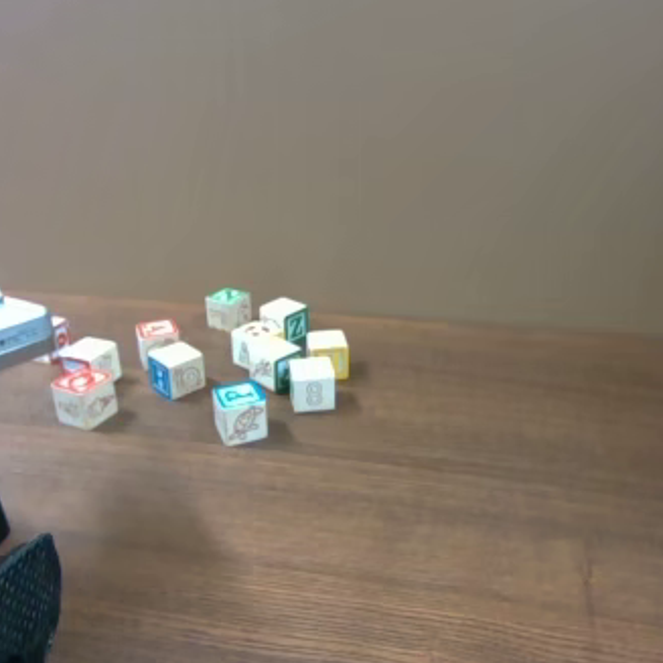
Along the approach direction, how far must the gripper still advance to reach the letter cube @ x=177, y=376 (inches)? Return JSON. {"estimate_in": 13.9}
The letter cube @ x=177, y=376, left of the hand or right of it? Return JSON. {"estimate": "left"}
